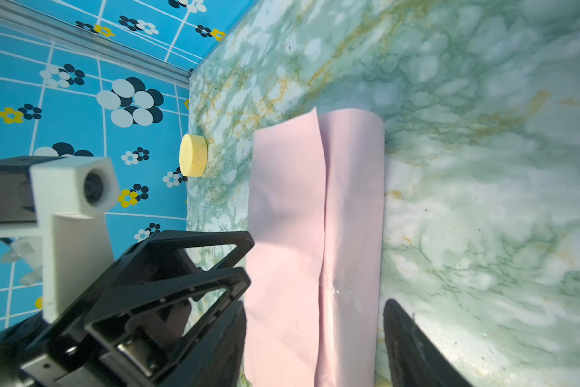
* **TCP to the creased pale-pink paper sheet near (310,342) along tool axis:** 43 millimetres
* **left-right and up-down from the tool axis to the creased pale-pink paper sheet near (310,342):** 2 millimetres left, 98 millimetres down
